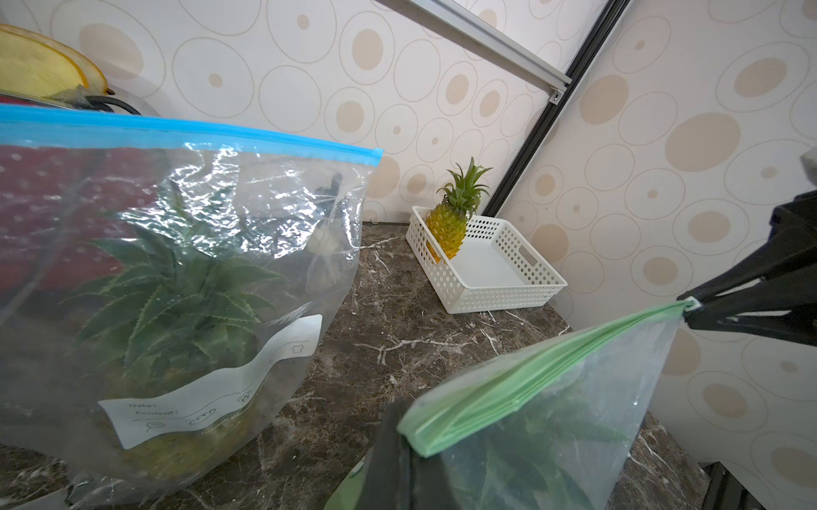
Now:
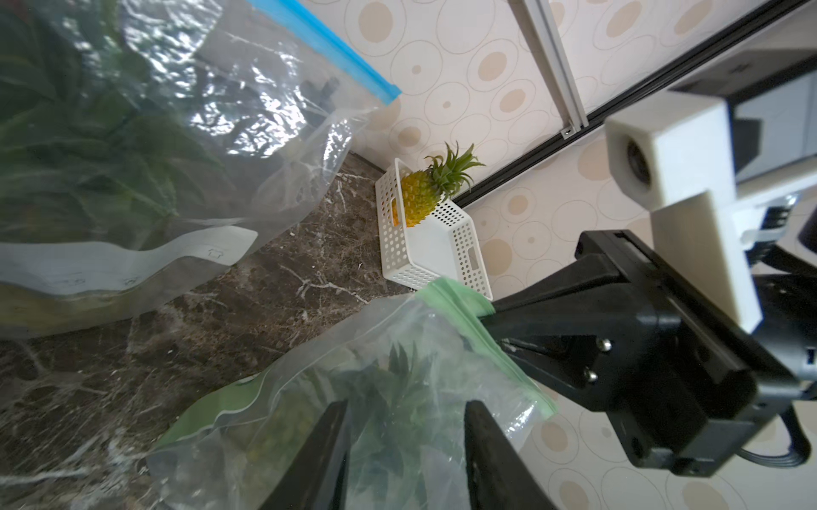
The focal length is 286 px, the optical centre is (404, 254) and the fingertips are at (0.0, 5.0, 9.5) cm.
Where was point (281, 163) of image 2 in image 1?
[316, 248]
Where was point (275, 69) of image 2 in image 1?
[286, 184]
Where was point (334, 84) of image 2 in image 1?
[339, 178]
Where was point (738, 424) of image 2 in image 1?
out of view
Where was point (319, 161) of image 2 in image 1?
[343, 233]
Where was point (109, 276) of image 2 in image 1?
[229, 397]
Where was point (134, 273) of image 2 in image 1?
[246, 388]
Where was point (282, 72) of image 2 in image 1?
[290, 183]
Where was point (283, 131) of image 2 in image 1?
[307, 223]
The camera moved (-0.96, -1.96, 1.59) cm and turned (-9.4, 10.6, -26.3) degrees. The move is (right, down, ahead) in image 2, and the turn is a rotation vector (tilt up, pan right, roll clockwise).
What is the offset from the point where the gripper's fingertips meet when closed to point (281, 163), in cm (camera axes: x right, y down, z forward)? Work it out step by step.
Same point in image 1: (316, 248)
Lens distortion: small, but non-square pixels can throw off triangulation
Depth by eye ≈ 16.1 cm
Right of the camera ≈ -7.0 cm
Down from the camera ≈ -4.8 cm
From the fingertips = (right, down, depth) − fingertips = (-7.0, -4.8, 16.1) − (0.0, 5.0, 9.5) = (-7.0, -9.8, 6.6) cm
If I closed now, would that point be between the fingertips? no
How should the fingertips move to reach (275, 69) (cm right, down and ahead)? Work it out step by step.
Same point in image 1: (286, 184)
Lens distortion: small, but non-square pixels can throw off triangulation
Depth by eye ≈ 13.2 cm
Right of the camera ≈ -6.0 cm
Down from the camera ≈ -8.0 cm
From the fingertips = (right, down, depth) − fingertips = (-6.0, -8.0, 13.2) − (0.0, 5.0, 9.5) = (-6.0, -13.0, 3.7) cm
If I closed now, would that point be between the fingertips? no
